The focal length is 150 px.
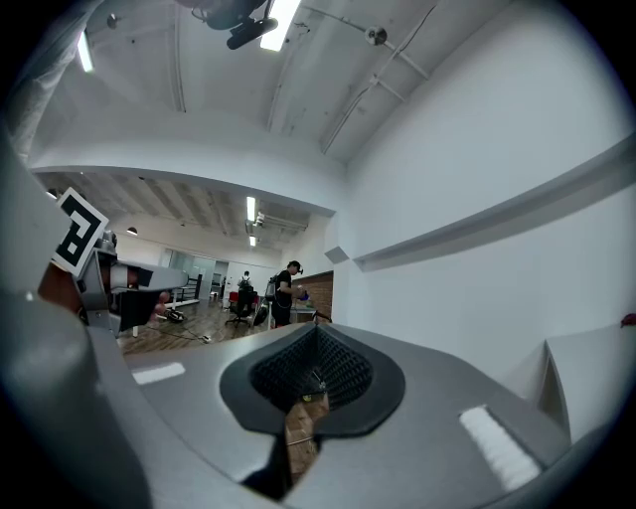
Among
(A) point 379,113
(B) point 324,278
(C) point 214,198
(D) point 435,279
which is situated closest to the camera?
(D) point 435,279

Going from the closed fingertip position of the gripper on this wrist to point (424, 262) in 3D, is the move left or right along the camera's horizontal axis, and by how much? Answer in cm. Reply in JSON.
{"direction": "right", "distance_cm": 193.8}

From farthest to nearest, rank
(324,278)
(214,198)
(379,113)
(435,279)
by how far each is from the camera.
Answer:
(214,198) > (324,278) > (379,113) > (435,279)

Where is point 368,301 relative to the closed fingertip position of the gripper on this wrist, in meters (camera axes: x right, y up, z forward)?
(1.338, -1.250, 3.195)

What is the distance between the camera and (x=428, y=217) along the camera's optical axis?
6.430ft

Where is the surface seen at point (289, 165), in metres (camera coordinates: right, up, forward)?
(-0.608, 2.250, 3.877)

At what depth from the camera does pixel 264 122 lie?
3.90 metres

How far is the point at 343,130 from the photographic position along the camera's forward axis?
357.5 cm

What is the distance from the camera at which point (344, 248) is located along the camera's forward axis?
376.0 cm

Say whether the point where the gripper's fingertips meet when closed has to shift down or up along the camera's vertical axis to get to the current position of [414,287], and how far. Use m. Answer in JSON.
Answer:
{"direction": "down", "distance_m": 0.677}

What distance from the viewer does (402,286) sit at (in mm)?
2535

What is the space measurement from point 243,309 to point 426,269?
858.0cm

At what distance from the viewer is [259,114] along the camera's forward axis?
3.66 metres

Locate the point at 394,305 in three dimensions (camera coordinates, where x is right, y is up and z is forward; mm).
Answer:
(1614, -1163, 2623)

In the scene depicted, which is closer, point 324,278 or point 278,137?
point 278,137

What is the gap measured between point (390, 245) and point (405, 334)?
1.68 meters

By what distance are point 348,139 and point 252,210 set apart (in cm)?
560.8

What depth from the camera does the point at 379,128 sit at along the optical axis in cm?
326.5

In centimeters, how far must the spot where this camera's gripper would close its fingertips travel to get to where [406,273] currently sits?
302.7

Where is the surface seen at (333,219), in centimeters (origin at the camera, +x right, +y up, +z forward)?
(62.3, 78.1, 423.9)

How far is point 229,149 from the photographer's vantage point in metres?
3.36

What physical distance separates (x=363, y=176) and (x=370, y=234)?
172.4 centimetres

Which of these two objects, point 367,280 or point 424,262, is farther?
point 367,280

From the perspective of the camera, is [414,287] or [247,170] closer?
[414,287]

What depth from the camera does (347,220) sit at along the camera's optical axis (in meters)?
4.01

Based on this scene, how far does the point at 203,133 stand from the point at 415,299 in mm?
6523

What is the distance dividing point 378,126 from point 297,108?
90.08 inches
